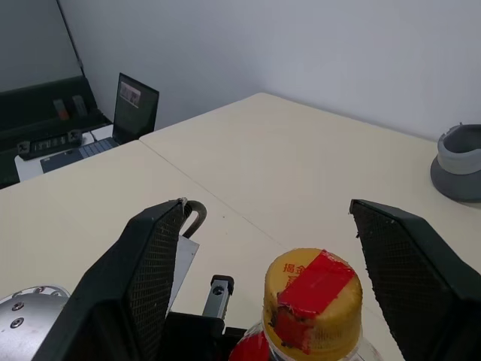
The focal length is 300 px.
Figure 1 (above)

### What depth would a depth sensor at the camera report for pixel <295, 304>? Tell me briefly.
73 mm or so.

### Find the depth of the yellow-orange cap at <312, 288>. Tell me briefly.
76 mm or so.

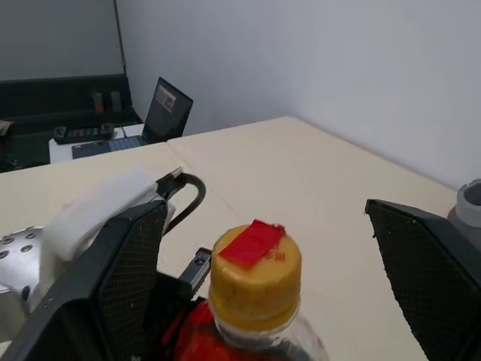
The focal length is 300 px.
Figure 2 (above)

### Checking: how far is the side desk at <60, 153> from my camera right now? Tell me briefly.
I'd say 920 mm.

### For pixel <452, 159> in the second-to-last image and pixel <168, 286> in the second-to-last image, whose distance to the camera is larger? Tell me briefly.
Pixel <452, 159> in the second-to-last image sits farther back.

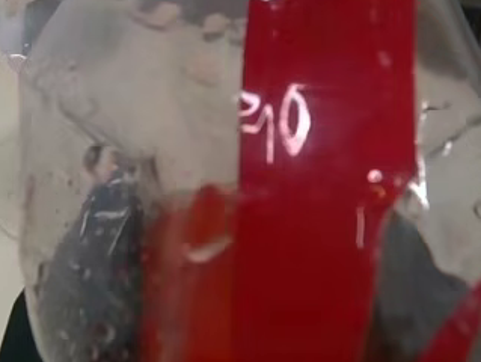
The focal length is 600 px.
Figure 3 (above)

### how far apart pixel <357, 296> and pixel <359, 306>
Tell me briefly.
They're about 1 mm apart.

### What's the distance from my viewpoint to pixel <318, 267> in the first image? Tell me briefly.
About 82 mm.

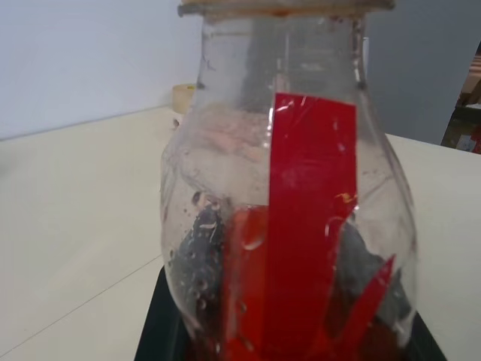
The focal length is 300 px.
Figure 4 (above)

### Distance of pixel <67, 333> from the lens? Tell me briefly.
190 mm.

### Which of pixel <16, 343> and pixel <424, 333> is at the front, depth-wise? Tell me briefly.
Pixel <424, 333> is the nearer one.

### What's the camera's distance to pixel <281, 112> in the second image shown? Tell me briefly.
Somewhere near 886 mm.

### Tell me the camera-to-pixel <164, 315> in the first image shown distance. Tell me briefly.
80 mm from the camera.

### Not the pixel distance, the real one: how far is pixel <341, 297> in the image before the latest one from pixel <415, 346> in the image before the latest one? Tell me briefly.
13 mm

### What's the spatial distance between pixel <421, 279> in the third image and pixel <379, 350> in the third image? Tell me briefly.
~9 mm

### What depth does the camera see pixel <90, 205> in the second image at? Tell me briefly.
Pixel <90, 205> in the second image sits about 103 mm away.

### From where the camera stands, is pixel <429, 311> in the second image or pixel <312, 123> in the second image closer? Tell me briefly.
Pixel <429, 311> in the second image is closer.

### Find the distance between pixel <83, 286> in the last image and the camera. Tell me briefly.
Around 224 mm.

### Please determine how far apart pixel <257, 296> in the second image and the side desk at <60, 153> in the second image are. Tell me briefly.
I'd say 1026 mm.

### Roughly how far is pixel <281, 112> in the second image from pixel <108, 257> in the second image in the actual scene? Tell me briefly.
approx 866 mm

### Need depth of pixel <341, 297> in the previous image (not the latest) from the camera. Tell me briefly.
It's 53 mm away.

